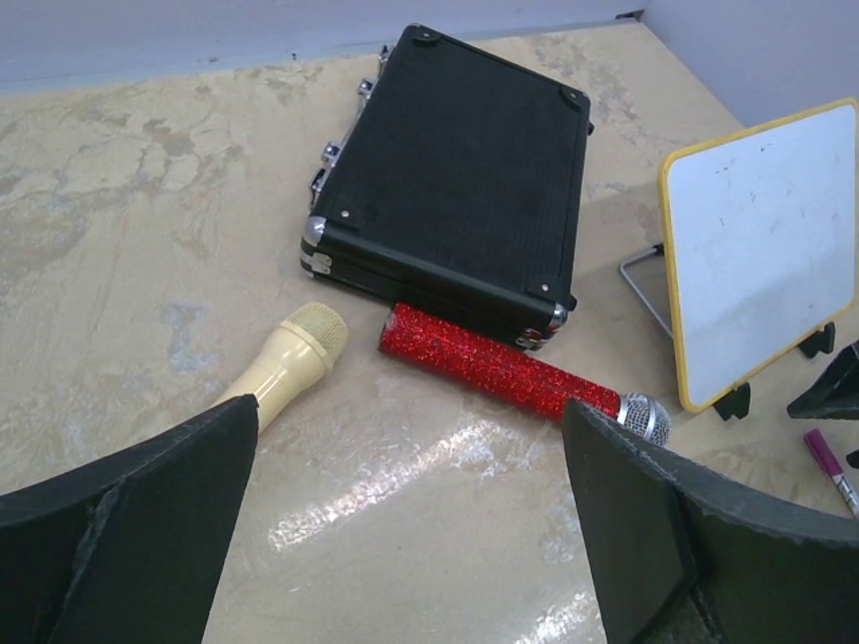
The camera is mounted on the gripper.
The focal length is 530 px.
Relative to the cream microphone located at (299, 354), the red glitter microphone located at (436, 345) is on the right in the image.
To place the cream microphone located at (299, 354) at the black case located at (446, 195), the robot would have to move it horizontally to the right in the image.
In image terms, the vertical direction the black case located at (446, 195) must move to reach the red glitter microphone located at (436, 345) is down.
